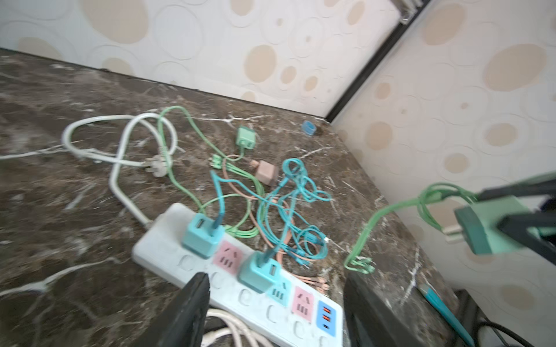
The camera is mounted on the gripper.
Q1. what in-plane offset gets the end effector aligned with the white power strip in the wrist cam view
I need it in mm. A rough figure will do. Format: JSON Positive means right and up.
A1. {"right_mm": 23, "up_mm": -189}

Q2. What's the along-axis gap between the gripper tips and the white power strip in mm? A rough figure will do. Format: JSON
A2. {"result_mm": 94}

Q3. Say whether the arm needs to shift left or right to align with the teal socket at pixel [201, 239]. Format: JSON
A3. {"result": "left"}

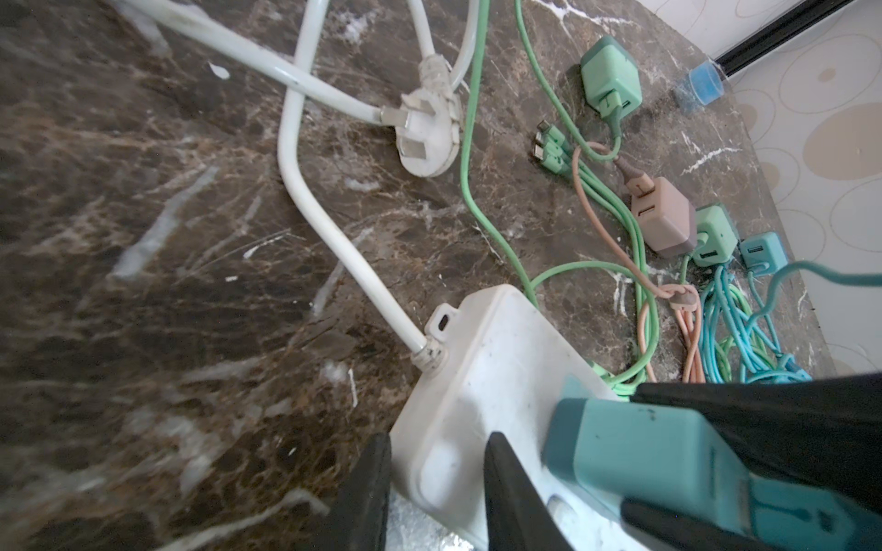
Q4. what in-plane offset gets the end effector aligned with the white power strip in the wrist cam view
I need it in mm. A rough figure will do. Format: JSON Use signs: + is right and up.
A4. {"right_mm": 25, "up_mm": 10}

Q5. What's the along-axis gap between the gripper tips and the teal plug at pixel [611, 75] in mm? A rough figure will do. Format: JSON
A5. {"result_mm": 204}

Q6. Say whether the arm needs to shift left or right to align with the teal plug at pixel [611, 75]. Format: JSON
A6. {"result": "right"}

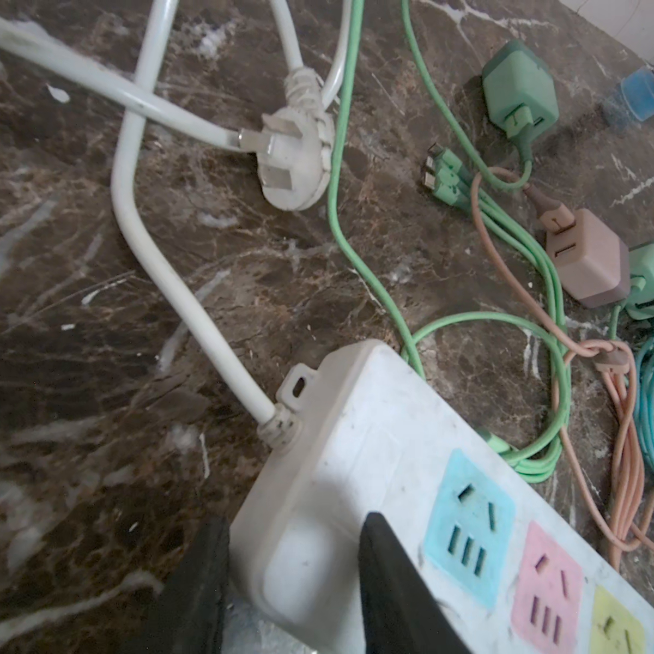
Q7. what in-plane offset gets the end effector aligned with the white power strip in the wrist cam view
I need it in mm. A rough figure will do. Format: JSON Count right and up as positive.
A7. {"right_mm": 27, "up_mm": 10}

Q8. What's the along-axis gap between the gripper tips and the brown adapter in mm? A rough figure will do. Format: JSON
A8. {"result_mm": 147}

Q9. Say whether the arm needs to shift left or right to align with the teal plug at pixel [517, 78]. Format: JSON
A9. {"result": "right"}

